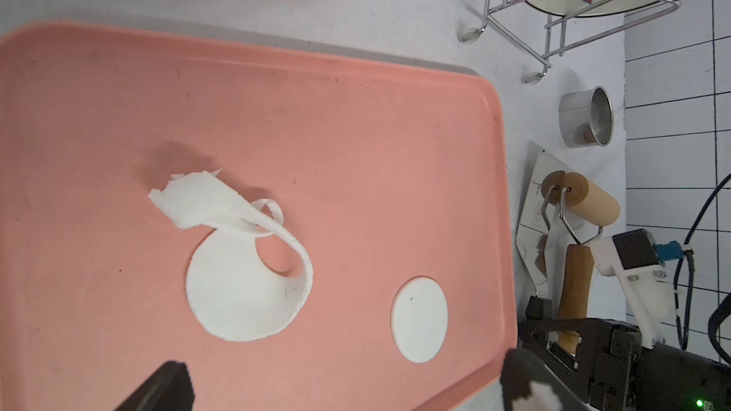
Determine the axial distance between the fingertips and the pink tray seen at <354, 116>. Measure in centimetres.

19.7

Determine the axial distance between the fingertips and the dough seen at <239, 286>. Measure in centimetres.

9.8

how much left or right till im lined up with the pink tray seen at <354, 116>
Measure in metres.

right by 0.023

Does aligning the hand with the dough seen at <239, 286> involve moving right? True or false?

False.

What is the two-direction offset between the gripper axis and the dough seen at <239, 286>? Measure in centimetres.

left by 5.1, down by 6.7

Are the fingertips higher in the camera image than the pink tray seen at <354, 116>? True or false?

False.

